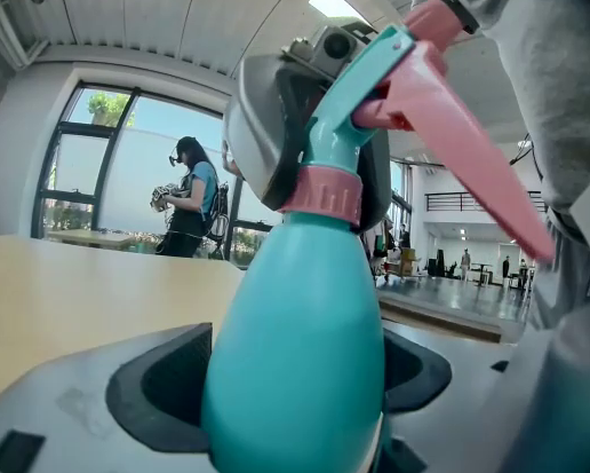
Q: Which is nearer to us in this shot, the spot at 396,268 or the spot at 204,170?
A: the spot at 204,170
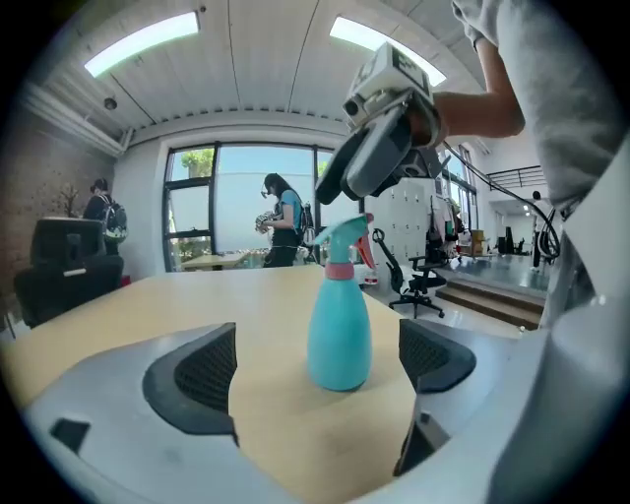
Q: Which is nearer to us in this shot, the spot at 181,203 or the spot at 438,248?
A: the spot at 181,203
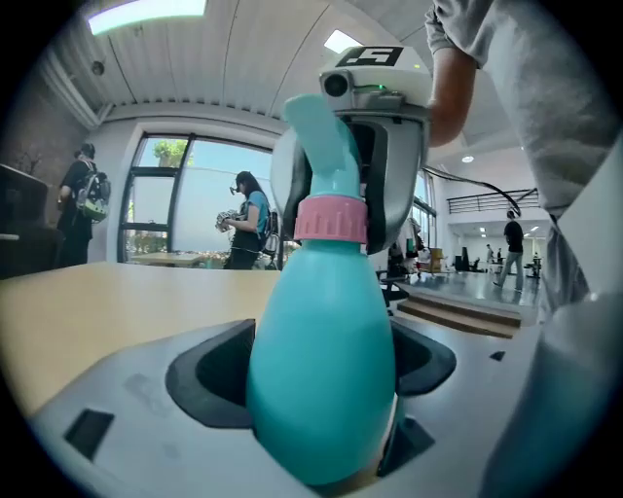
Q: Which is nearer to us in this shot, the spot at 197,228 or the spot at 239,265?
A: the spot at 239,265
